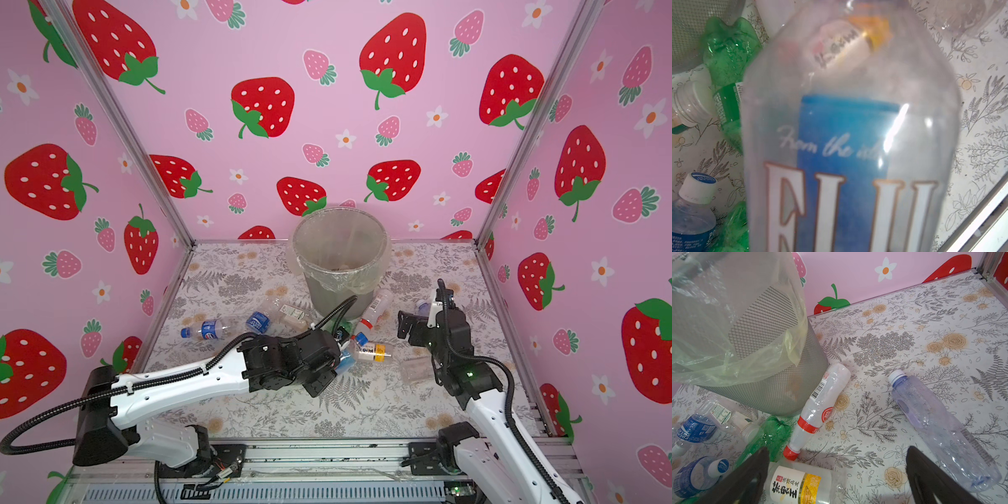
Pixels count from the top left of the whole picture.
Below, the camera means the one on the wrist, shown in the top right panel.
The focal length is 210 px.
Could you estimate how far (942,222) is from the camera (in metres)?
0.235

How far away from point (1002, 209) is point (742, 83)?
30.1cm

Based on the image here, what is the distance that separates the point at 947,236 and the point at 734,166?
258mm

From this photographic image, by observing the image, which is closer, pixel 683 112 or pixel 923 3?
pixel 683 112

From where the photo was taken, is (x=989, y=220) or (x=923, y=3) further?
(x=923, y=3)

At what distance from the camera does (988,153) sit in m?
0.243

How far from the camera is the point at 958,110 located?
9.43 inches

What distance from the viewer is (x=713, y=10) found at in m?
0.221

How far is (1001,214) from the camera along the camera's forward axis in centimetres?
23.6

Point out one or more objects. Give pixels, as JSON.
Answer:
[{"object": "clear Fiji bottle", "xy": [850, 174]}]

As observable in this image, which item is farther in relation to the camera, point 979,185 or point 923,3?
point 923,3

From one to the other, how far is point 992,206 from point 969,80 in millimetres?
136

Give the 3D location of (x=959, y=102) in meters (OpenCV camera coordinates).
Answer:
(0.132, -0.023, 0.243)

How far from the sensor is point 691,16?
202mm

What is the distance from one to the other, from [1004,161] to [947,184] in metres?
0.072

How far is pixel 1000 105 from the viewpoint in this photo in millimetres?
249

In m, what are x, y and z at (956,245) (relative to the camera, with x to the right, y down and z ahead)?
(0.130, 0.127, 0.232)

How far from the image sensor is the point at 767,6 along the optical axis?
0.224 metres
